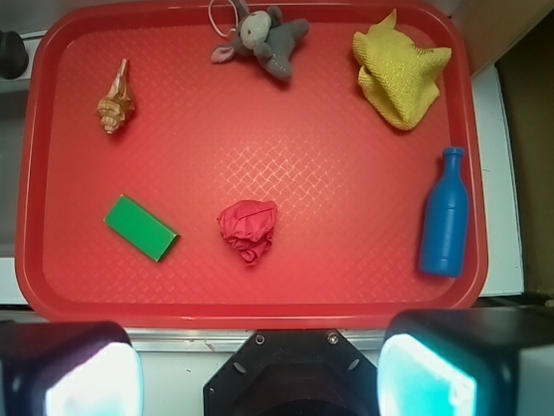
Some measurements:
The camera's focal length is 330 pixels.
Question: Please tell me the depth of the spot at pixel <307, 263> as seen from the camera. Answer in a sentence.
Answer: The depth of the spot at pixel <307, 263> is 29.6 centimetres.

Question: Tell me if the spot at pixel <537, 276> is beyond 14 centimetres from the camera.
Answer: yes

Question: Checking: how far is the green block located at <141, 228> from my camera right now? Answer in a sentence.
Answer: As far as I can tell, the green block located at <141, 228> is 27.9 centimetres from the camera.

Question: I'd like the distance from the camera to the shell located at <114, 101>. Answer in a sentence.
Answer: The image puts the shell located at <114, 101> at a depth of 27.8 centimetres.

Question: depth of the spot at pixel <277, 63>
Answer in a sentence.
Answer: The distance between the lens and the spot at pixel <277, 63> is 29.7 centimetres.

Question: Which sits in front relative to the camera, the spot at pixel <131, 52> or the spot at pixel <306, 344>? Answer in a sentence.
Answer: Between the spot at pixel <131, 52> and the spot at pixel <306, 344>, the one more in the foreground is the spot at pixel <306, 344>.

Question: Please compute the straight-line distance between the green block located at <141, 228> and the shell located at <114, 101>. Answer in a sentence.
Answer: In the real scene, the green block located at <141, 228> and the shell located at <114, 101> are separated by 11.5 centimetres, point to point.

